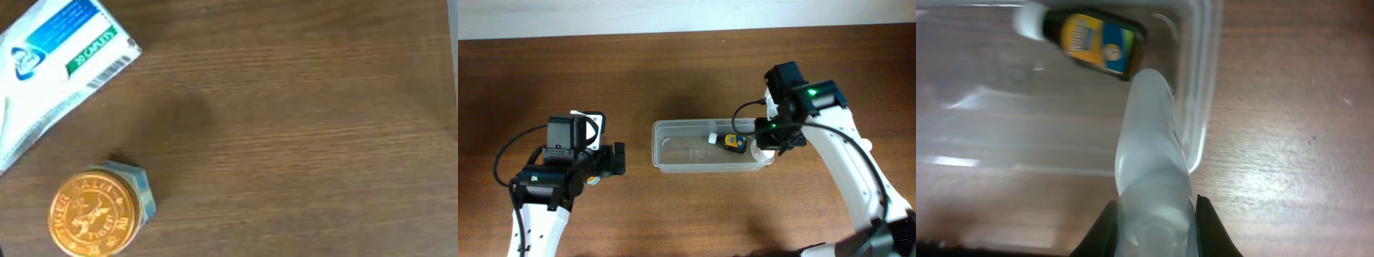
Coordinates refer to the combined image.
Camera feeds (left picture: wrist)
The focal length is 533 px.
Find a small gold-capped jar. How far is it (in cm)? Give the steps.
Position in the image: (95, 213)
Edge pixels: (85, 169), (117, 253)
Span in pixels = sqrt((117 - 85)^2 + (253 - 169)^2) = 90 px
Physical span ≈ 4.0 cm
Distance = focal length * physical span / span in pixels = 533 * 4.0 / 90 = 23.7 cm
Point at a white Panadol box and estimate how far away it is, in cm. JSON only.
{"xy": [7, 90], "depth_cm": 25.4}
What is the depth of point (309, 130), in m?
0.294
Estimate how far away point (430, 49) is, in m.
0.301
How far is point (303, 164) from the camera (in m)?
0.292
